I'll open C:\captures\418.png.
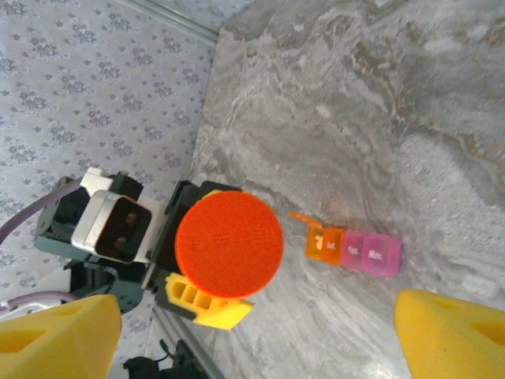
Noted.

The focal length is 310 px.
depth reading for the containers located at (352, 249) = 325 millimeters
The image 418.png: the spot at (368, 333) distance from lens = 318 millimeters
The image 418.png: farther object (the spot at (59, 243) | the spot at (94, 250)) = the spot at (59, 243)
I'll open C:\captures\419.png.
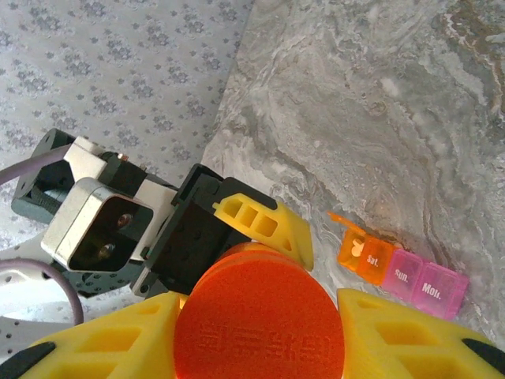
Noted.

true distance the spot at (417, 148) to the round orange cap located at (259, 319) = 277 millimeters
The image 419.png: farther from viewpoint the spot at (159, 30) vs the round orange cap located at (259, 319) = the spot at (159, 30)
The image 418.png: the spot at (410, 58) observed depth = 330 millimeters
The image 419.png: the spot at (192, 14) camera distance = 676 millimeters
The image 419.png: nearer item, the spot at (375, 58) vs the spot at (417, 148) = the spot at (417, 148)
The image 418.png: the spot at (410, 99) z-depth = 323 millimeters
